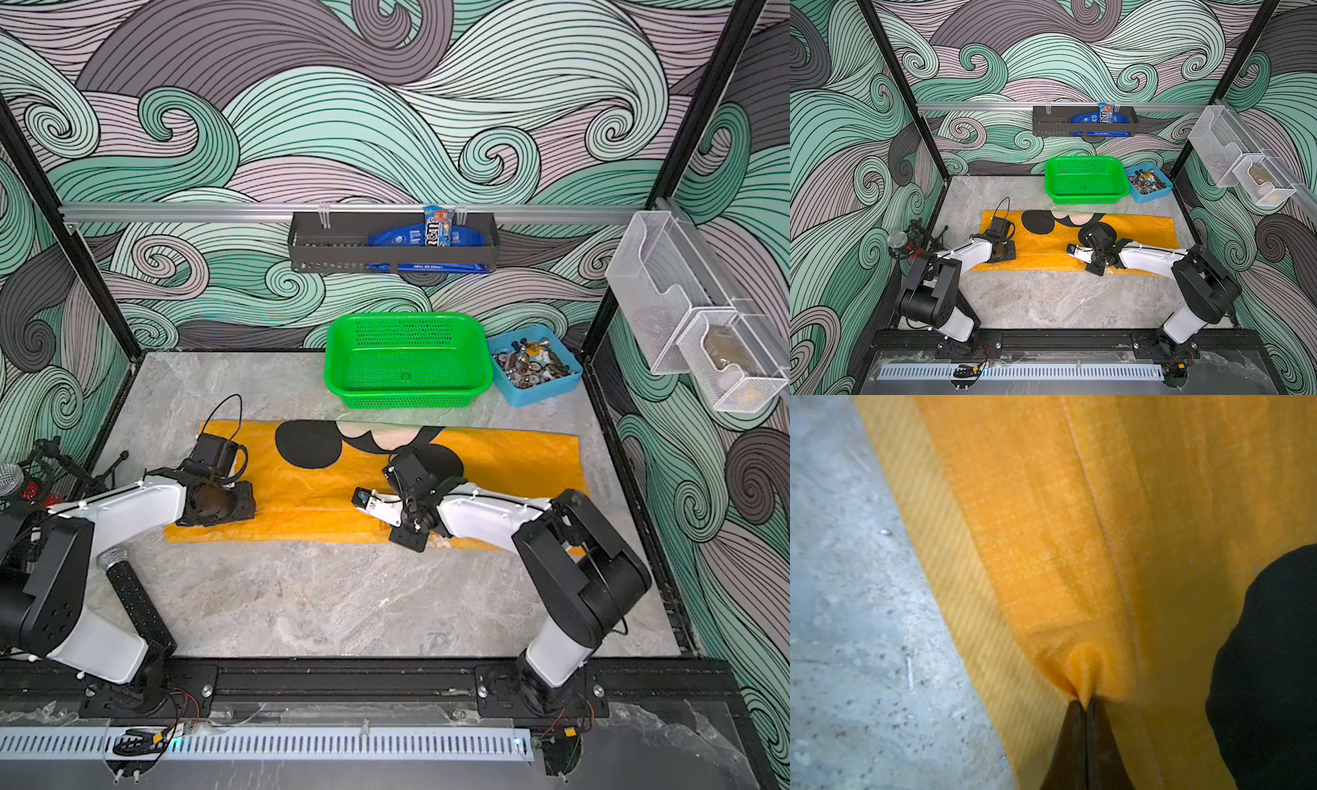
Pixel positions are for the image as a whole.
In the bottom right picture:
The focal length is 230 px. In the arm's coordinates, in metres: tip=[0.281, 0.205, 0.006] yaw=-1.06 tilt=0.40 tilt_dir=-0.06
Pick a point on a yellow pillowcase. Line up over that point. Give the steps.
Yellow pillowcase: pixel (1051, 526)
Where the gripper would land: (1079, 715)
Error right in the image: about -0.013 m
Error up in the image: about 0.070 m
Image right, in the arm's axes = (cos(yaw), sin(yaw)) = (cos(-1.06), sin(-1.06)) = (0.489, -0.872)
Image up, in the arm's axes = (-sin(yaw), cos(yaw)) = (0.872, 0.489)
Move = error right * image right + error up * image up = -0.013 * (0.489, -0.872) + 0.070 * (0.872, 0.489) = (0.055, 0.046) m
Goal = tip + move = (0.281, 0.205) + (0.055, 0.046) = (0.336, 0.251) m
Distance to move = sqrt(0.055^2 + 0.046^2) = 0.072 m
Lined up already (within 0.02 m)? 0.072 >= 0.02, so no
